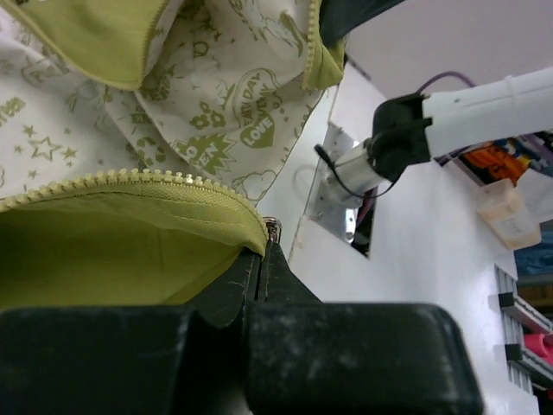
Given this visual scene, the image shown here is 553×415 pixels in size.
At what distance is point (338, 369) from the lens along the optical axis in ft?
0.101

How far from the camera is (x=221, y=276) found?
10.4 centimetres

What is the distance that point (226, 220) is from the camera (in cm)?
13.3

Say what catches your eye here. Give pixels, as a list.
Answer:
- clear plastic tub (511, 216)

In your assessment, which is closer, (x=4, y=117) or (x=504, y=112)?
(x=4, y=117)

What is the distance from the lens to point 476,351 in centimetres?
58.5

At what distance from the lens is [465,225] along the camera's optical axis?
737 mm

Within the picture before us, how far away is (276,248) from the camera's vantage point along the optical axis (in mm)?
135

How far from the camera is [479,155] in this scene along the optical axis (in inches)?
33.66

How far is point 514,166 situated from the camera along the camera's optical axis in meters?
0.865

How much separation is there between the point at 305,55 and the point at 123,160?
0.232 metres

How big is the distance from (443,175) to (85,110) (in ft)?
2.330

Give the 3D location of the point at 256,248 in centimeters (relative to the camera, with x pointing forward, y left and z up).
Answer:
(12.8, 0.9, -1.5)

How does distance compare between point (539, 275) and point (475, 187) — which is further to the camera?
point (539, 275)

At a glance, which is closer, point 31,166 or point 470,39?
point 31,166

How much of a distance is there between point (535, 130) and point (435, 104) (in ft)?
0.353

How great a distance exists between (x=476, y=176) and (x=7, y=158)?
954mm

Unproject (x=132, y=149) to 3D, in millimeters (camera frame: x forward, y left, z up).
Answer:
(354, 155, 62)
